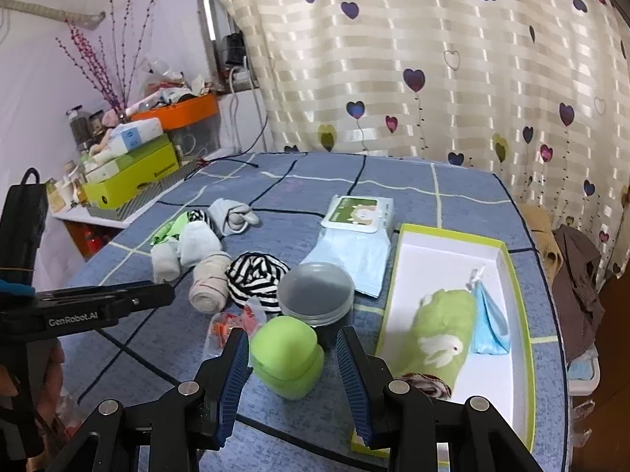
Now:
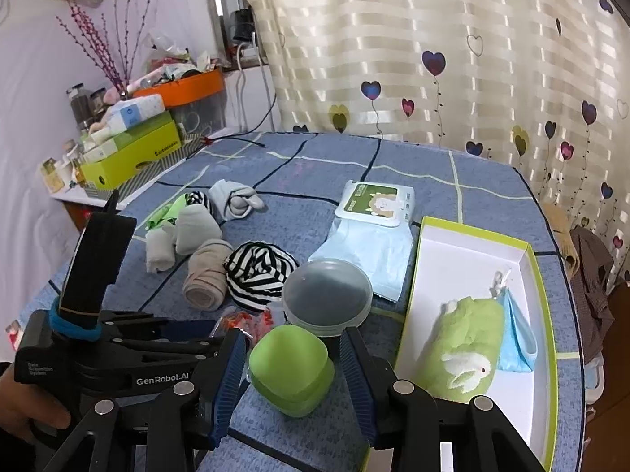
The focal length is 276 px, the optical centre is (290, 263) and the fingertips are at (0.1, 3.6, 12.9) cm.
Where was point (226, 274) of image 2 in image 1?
[228, 281]
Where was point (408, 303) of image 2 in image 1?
[388, 299]
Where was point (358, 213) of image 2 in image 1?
[340, 222]
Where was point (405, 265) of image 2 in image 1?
[383, 265]
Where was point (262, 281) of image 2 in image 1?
[260, 285]
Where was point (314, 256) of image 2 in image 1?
[304, 261]
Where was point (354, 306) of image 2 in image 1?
[339, 300]
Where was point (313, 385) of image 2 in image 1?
[305, 367]
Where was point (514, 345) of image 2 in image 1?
[488, 330]
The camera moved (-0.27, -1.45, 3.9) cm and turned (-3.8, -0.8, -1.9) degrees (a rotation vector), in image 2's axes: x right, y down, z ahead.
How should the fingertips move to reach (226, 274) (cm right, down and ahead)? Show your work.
Match in image 1: (228, 281)
Lens distortion: too large to triangulate
Depth by eye ≈ 27.7 cm
Right of the camera = (x − centre x) × depth / focal length = (226 − 290) × 27.7 / 276 = -6.4 cm
Down from the camera = (y − centre y) × depth / focal length = (274 − 263) × 27.7 / 276 = 1.1 cm
From the fingertips = (right, down, depth) − fingertips = (-6.4, 1.1, 27.7) − (0.1, 3.6, 12.9) = (-6.5, -2.5, 14.8) cm
Between the fingers? no
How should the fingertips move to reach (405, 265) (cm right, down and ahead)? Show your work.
Match in image 1: (383, 265)
Lens distortion: too large to triangulate
Depth by eye ≈ 23.0 cm
Right of the camera ≈ 10.2 cm
Down from the camera ≈ 0.2 cm
From the fingertips = (right, down, depth) − fingertips = (10.2, 0.2, 23.0) − (0.1, 3.6, 12.9) = (10.1, -3.4, 10.1) cm
Between the fingers? no
